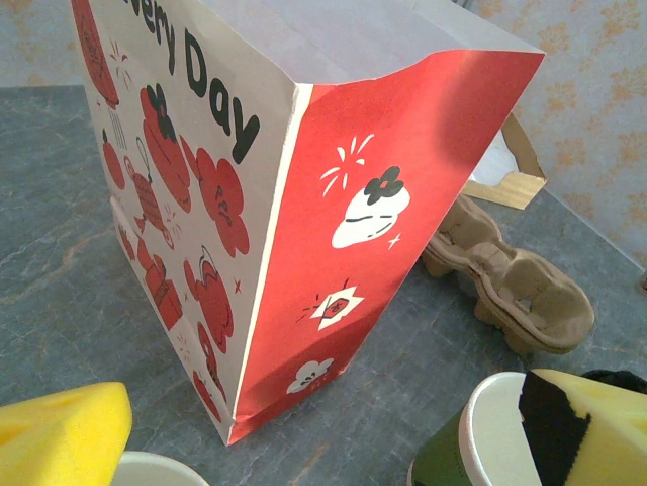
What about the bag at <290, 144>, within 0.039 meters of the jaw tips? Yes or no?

No.

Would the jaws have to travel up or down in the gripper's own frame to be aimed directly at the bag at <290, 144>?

Up.

